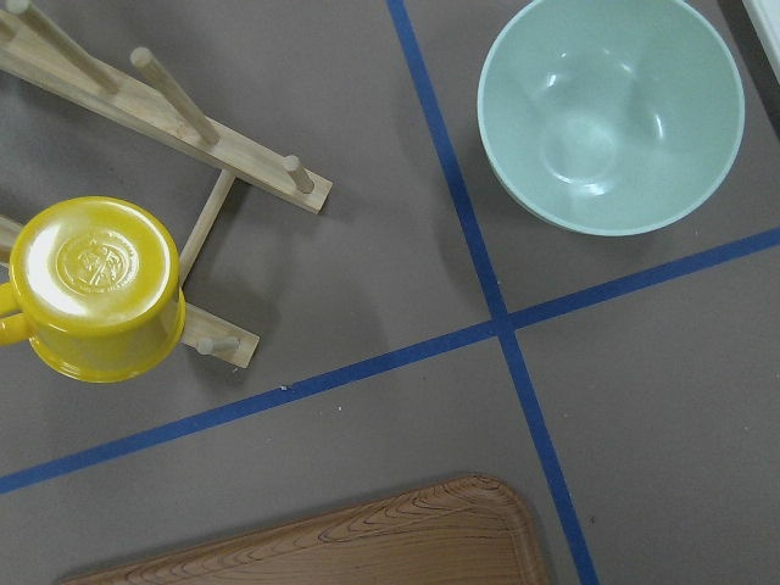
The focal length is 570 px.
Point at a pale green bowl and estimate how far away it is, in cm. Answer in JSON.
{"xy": [611, 102], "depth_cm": 32.6}
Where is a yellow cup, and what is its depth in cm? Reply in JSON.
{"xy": [93, 295], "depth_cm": 23.7}
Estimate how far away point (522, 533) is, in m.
0.32
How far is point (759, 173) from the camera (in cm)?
33.4
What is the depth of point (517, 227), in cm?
33.9
